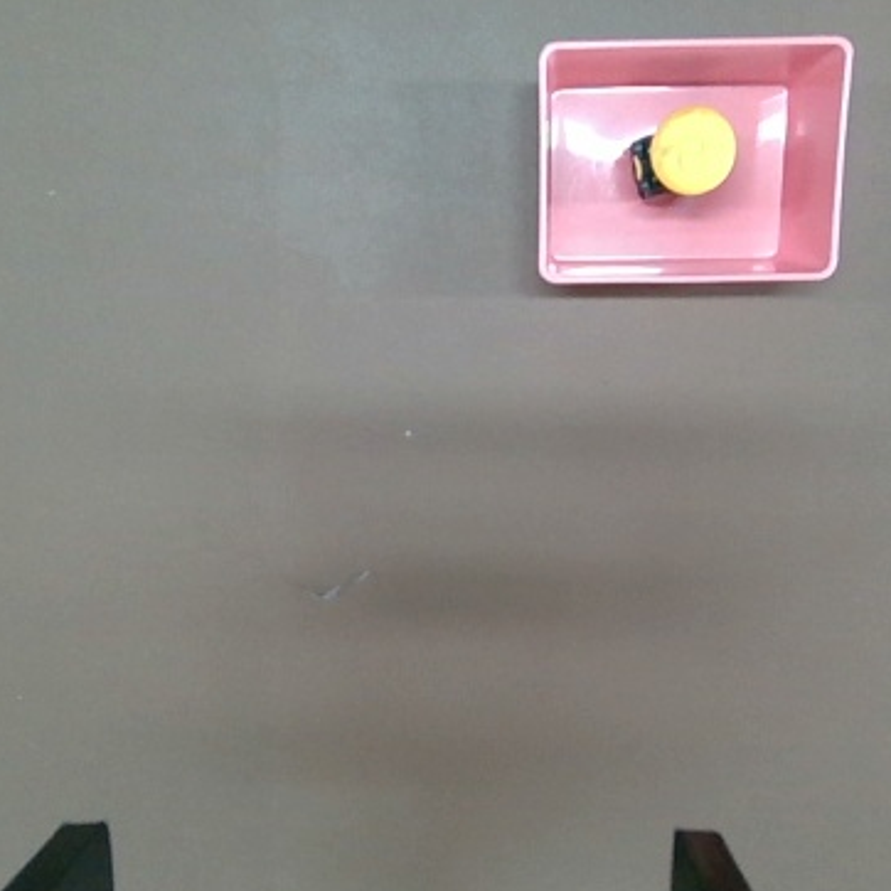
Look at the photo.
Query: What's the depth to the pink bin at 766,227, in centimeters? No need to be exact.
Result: I'd estimate 52 cm.
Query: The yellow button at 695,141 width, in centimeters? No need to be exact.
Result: I'd estimate 4 cm.
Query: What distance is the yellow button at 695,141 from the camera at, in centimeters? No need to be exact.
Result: The yellow button at 695,141 sits about 43 cm away.
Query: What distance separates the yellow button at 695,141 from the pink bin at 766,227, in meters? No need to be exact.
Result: Close to 0.10 m.
